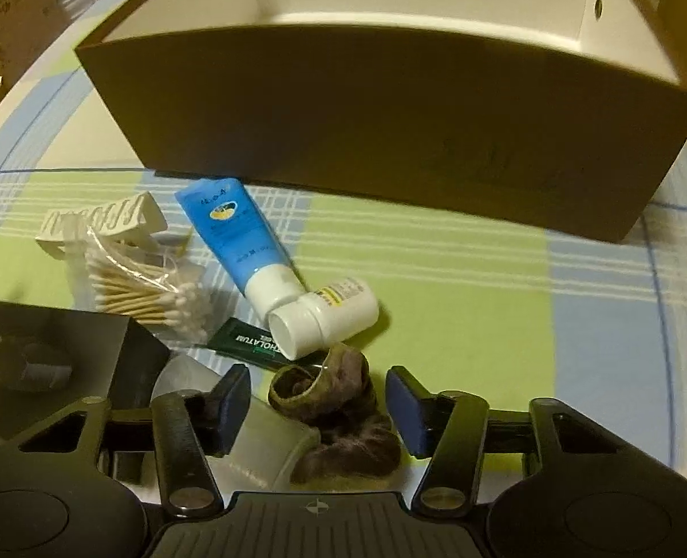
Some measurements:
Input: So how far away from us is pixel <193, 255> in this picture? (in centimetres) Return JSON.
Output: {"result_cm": 25.8}
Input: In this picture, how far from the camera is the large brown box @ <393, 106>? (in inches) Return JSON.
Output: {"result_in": 7.6}
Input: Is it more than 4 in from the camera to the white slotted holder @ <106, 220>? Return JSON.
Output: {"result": true}
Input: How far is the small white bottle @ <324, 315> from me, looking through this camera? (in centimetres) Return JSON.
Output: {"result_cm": 19.4}
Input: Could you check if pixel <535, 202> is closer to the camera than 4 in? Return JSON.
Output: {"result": false}
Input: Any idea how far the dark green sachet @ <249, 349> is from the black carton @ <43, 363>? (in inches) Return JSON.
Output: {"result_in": 4.4}
